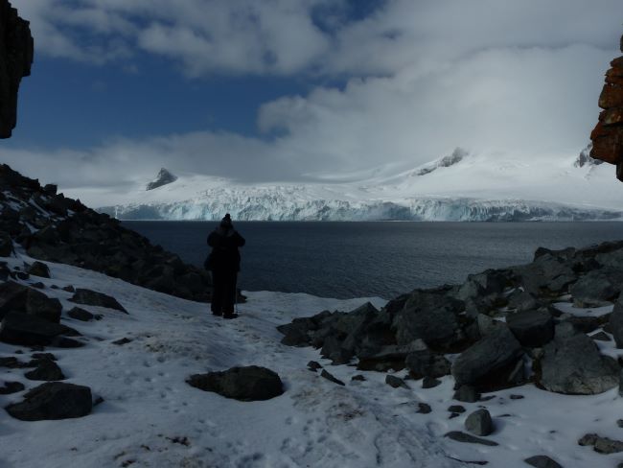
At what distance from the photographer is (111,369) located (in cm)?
912

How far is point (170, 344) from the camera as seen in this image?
36.3 ft

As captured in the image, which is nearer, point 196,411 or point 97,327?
point 196,411

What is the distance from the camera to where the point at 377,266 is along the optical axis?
211 ft

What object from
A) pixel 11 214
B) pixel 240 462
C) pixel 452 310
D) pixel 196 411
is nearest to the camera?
pixel 240 462

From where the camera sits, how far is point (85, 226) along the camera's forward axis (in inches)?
1196

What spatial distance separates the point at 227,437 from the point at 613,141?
12.5 meters

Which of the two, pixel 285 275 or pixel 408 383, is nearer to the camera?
pixel 408 383

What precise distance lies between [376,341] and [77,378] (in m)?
7.96

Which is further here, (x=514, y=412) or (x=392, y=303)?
(x=392, y=303)

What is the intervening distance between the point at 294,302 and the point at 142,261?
8.72 metres

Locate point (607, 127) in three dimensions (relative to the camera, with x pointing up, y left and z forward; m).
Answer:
(2.95, -8.15, 12.66)

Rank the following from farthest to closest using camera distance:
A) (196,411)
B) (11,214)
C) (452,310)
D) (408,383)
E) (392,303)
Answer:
(11,214) > (392,303) > (452,310) > (408,383) > (196,411)

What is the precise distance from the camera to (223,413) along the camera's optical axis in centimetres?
796

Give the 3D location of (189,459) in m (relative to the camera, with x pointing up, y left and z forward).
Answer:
(-3.03, 1.64, 6.17)

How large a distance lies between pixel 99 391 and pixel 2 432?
1789 mm

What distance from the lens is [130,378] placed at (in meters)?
8.88

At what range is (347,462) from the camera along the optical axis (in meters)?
6.76

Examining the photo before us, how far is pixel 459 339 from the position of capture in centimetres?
1213

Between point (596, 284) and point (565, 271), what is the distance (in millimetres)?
2491

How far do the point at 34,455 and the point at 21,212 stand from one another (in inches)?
1002

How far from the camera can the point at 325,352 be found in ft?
45.3

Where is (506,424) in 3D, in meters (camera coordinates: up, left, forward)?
(-3.34, -3.42, 8.05)
